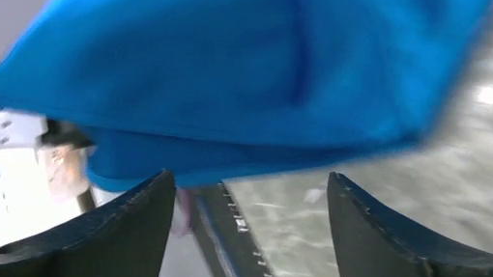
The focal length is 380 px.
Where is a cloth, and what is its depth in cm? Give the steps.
Pixel: (209, 64)
Edges: (14, 47), (470, 47)
Size in pixels = 470 - 14 = 456 px
Actual size ≈ 22.3 cm
Distance from the camera = focal length × actual size / size in pixels = 380 × 22.3 / 456 = 18.6 cm
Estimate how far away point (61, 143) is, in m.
0.43
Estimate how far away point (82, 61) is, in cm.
16.9
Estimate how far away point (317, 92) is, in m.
0.24
